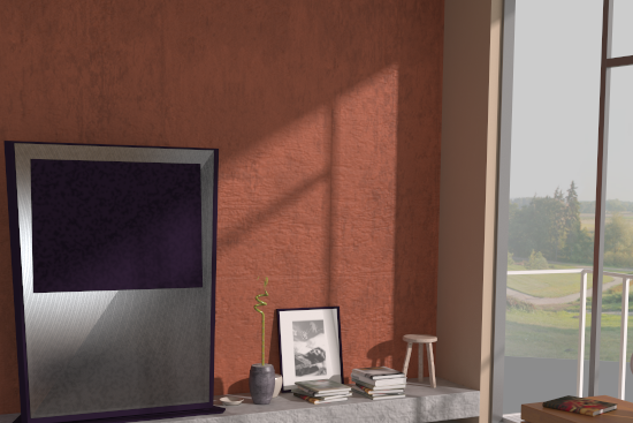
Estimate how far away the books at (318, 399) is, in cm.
662.0
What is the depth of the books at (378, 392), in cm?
680.5
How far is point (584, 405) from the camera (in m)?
5.12
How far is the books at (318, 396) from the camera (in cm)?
663.2
